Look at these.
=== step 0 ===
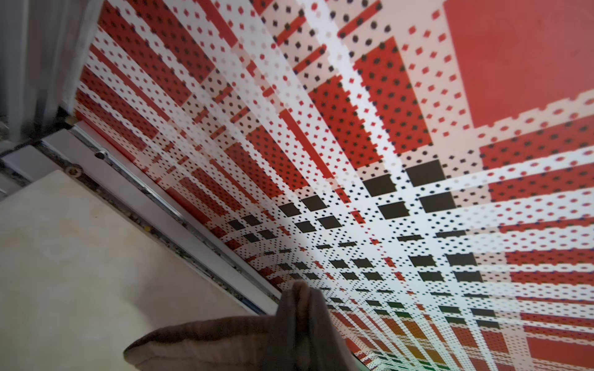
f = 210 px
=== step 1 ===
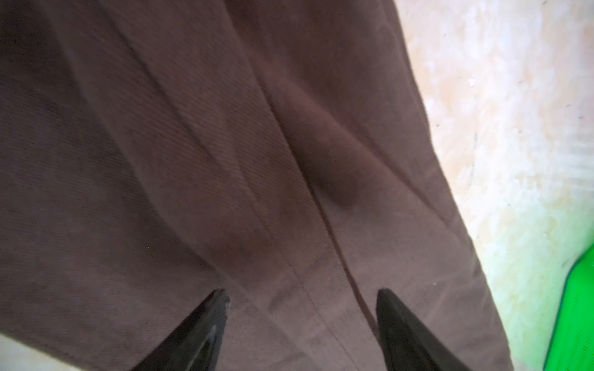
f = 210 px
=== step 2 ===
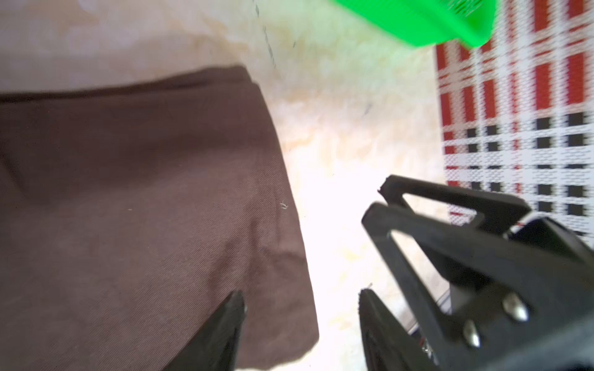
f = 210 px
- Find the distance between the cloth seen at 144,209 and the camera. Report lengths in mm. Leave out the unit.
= 150
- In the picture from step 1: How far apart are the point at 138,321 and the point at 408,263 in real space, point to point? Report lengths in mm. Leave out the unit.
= 180
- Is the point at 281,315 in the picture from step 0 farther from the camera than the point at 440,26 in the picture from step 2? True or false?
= False.
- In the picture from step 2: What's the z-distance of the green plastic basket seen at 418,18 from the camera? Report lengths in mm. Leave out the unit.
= 282
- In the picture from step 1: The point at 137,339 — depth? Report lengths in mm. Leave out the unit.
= 102
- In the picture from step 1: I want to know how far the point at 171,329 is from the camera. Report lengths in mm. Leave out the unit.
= 109
